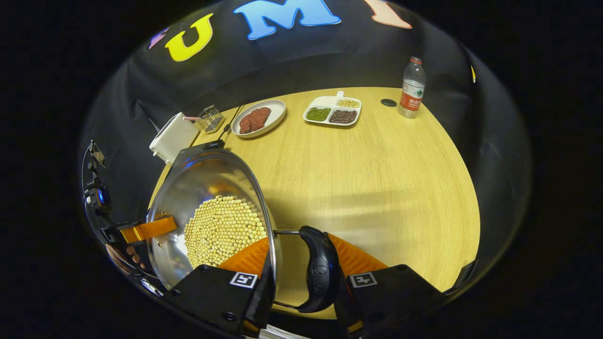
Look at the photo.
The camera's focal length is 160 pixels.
Please report the distance between the lens and pixel (209, 239).
Options: 17.8 cm | 31.3 cm
Answer: 17.8 cm
Can you tell how far pixel (230, 161) is from the camera?
Options: 36.1 cm | 24.4 cm | 16.5 cm
Answer: 16.5 cm
Which object lies further away from the lens, pixel (210, 170) or pixel (260, 90)?
Options: pixel (210, 170) | pixel (260, 90)
Answer: pixel (260, 90)
Determine whether pixel (221, 82) is located at a distance greater than 20 cm from the camera.
Options: Yes | No
Answer: Yes
What's the camera depth reading for pixel (195, 83)?
Options: 47.8 cm | 24.5 cm
Answer: 47.8 cm
